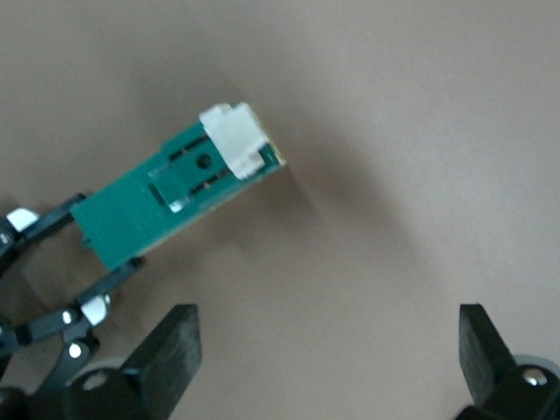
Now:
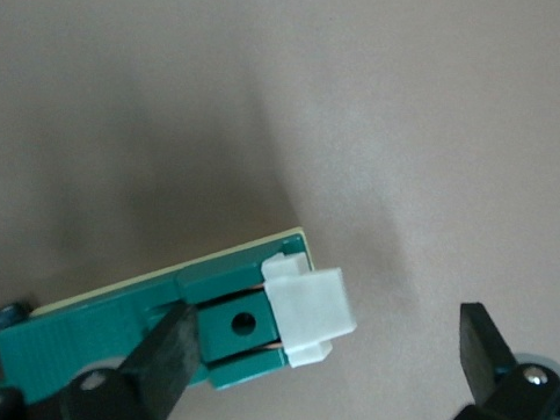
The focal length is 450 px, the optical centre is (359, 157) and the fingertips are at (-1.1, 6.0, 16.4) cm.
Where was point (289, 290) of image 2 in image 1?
[220, 128]
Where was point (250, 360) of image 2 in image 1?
[214, 183]
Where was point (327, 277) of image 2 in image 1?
[239, 112]
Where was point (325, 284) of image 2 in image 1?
[239, 117]
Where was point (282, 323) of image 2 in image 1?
[223, 151]
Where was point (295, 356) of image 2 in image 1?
[237, 170]
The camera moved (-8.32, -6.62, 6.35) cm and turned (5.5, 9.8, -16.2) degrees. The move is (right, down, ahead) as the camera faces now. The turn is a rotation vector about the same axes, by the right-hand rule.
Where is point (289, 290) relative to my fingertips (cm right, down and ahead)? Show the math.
Same point in image 1: (220, 128)
Lens distortion: small
With the camera's turn undone = (220, 128) rotated by (-5.5, -9.8, 16.2) degrees = (141, 119)
Disparity in y = 119 - 290 = -171 px
Pixels from centre = 119 - 157 = -38 px
Depth = (focal length * move down - pixels from centre * move ahead) / disparity = (450 * (-6.62) - (-38) * 6.35) / (-171) = (-2979 - (-241.3)) / (-171) = -2737.7 / (-171) = 16.0 cm
Right of the camera = (x - centre x) * depth / focal length = (289 - 359) * 16.0 / 450 = -2.5 cm
Down from the camera = (y - centre y) * depth / focal length = (290 - 157) * 16.0 / 450 = 4.7 cm
Offset = (right, down, depth) - fingertips = (-2.5, 4.7, 16.0) - (-1.1, 6.0, 16.4) = (-1.4, -1.3, -0.4) cm
If I closed now, would that point be between the fingertips? maybe
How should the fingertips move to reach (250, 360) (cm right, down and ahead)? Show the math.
Same point in image 1: (214, 183)
Lens distortion: small
With the camera's turn undone = (214, 183) rotated by (-5.5, -9.8, 16.2) degrees = (115, 173)
Disparity in y = 173 - 360 = -187 px
Pixels from centre = 173 - 157 = 16 px
Depth = (focal length * move down - pixels from centre * move ahead) / disparity = (450 * (-6.62) - 16 * 6.35) / (-187) = (-2979 - 101.6) / (-187) = -3080.6 / (-187) = 16.5 cm
Right of the camera = (x - centre x) * depth / focal length = (250 - 359) * 16.5 / 450 = -4.0 cm
Down from the camera = (y - centre y) * depth / focal length = (360 - 157) * 16.5 / 450 = 7.4 cm
Offset = (right, down, depth) - fingertips = (-4.0, 7.4, 16.5) - (-1.1, 6.0, 16.4) = (-2.9, 1.4, 0.1) cm
If I closed now, would that point be between the fingertips? maybe
